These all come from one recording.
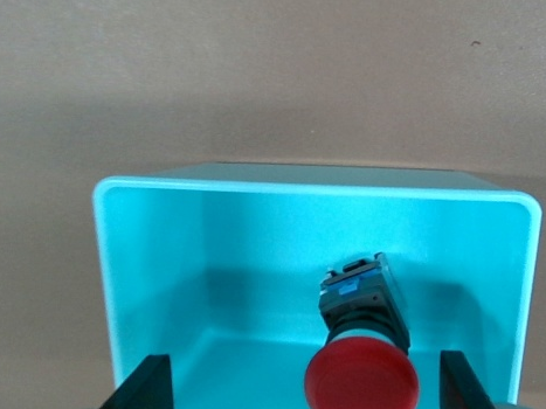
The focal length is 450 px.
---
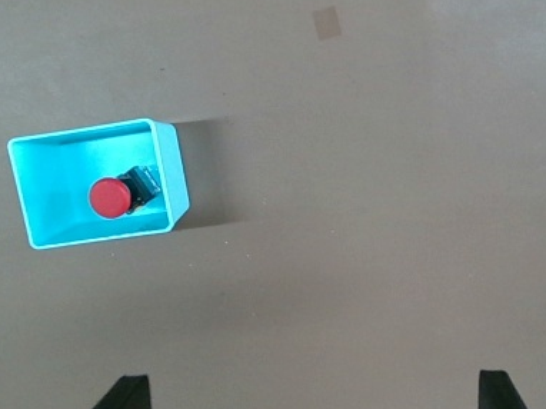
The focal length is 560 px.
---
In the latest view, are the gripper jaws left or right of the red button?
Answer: Right
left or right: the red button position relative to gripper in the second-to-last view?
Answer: Right
